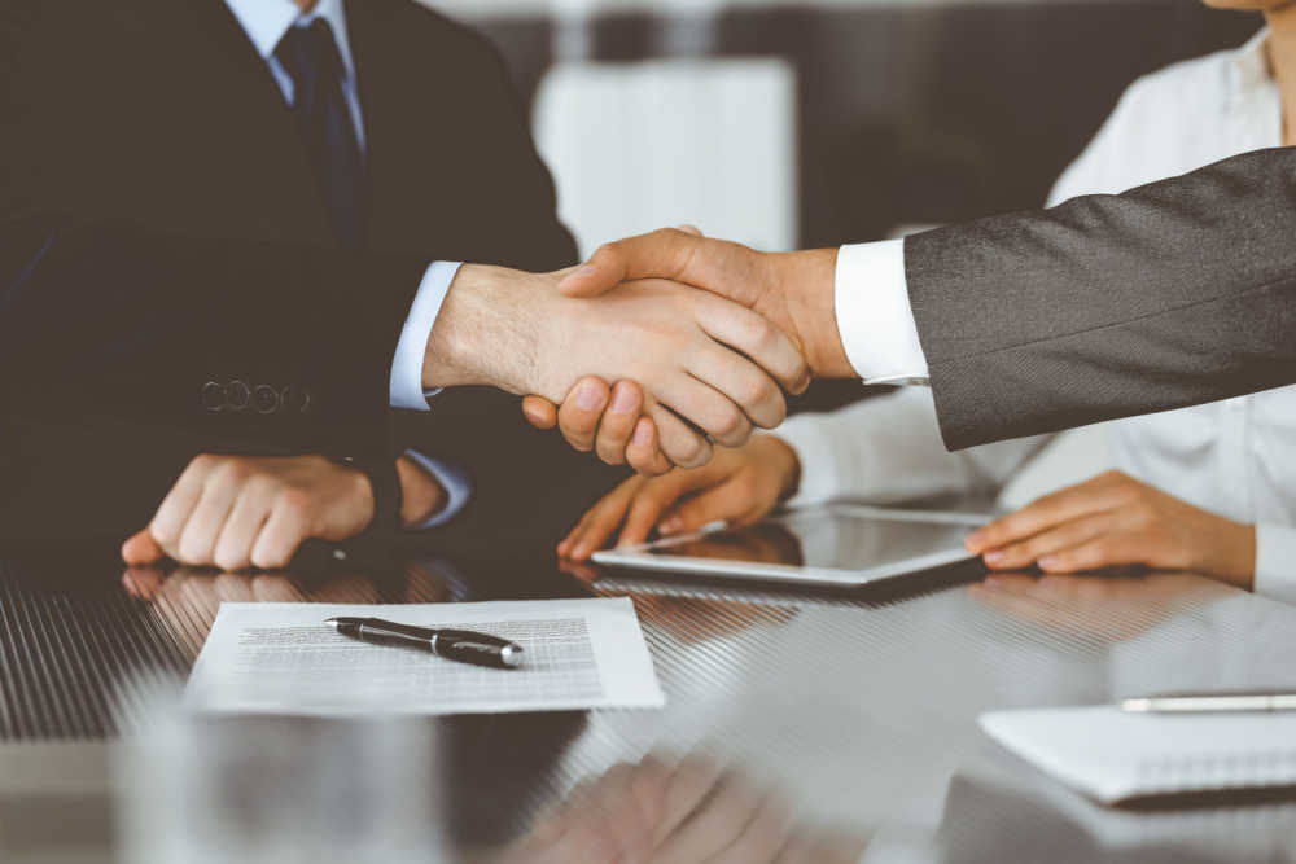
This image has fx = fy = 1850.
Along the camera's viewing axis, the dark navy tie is 1536 mm out.
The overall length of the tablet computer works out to 245 mm.
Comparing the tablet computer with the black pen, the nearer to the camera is the black pen.
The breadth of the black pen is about 10 mm.
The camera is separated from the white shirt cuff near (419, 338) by 1171 mm.
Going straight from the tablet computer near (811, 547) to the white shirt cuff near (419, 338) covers 280 mm.
